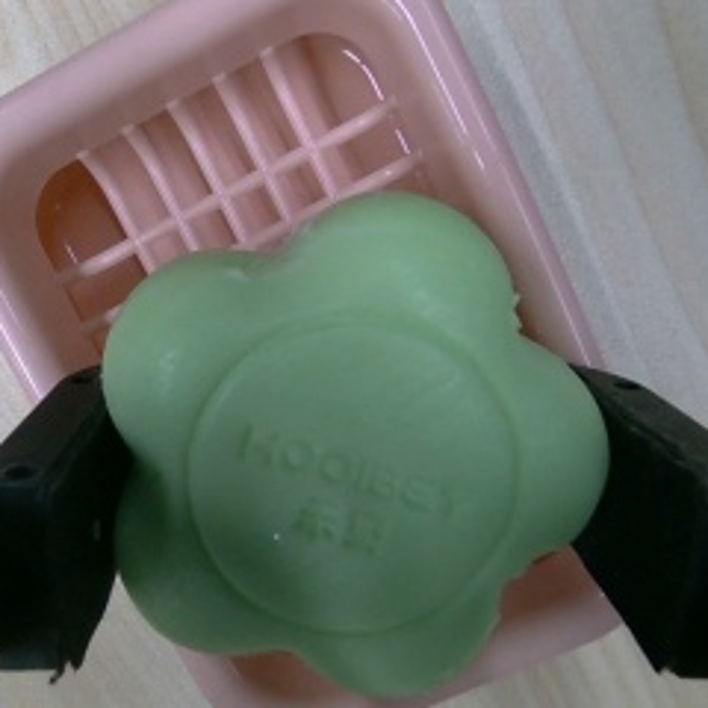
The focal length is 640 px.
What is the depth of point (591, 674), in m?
0.143
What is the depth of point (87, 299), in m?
0.115
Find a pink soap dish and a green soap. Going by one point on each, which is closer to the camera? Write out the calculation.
Pink soap dish: pixel (246, 110), depth: about 10.9 cm
Green soap: pixel (364, 435), depth: about 6.8 cm
Depths: 6.8 < 10.9
Answer: green soap
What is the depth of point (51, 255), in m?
0.110
